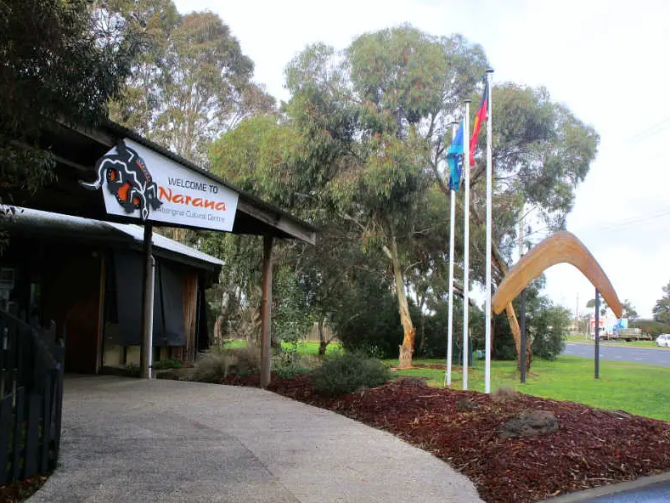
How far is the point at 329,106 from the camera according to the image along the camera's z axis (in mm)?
22032

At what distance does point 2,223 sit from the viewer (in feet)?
23.3

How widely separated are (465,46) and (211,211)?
1552 cm

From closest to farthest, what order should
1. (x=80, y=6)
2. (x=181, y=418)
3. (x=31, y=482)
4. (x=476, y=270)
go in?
(x=31, y=482), (x=80, y=6), (x=181, y=418), (x=476, y=270)

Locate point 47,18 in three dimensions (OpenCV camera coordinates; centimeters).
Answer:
(-283, -229, 627)

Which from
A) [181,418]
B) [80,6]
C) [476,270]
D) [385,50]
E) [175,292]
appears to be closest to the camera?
[80,6]

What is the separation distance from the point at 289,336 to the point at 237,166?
40.1 ft

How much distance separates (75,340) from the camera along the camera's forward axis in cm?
1436

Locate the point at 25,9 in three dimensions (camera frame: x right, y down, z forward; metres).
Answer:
(-2.95, -2.31, 6.10)

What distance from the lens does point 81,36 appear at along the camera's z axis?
7.15 meters

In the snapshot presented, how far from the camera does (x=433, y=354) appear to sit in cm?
3097

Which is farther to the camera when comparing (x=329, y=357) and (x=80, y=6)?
(x=329, y=357)

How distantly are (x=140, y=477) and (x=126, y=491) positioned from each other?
392mm

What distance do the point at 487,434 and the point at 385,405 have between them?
2.22 meters

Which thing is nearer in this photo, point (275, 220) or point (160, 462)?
point (160, 462)

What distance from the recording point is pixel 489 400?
893 centimetres

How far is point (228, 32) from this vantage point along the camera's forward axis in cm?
3314

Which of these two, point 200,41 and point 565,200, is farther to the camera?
point 200,41

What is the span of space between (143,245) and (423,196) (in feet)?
36.7

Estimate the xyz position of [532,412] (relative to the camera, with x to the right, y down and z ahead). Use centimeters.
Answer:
(228, 185, 734)

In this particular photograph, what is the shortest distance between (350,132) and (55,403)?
57.8ft

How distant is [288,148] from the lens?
72.5 ft

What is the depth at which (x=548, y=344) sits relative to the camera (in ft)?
102
